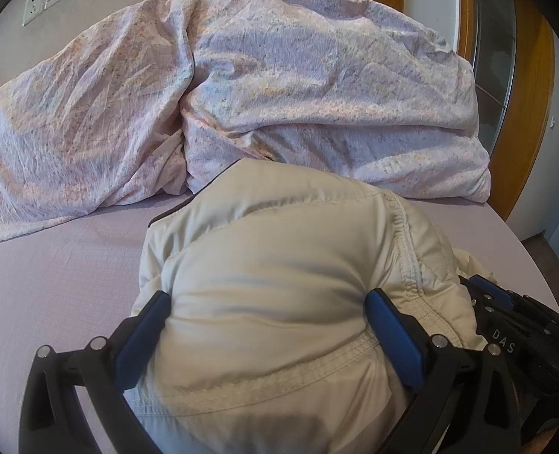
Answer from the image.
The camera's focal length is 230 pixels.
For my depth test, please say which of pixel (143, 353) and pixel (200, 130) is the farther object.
Pixel (200, 130)
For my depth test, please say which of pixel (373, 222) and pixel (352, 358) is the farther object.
Pixel (373, 222)
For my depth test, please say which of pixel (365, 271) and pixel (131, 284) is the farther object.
Pixel (131, 284)
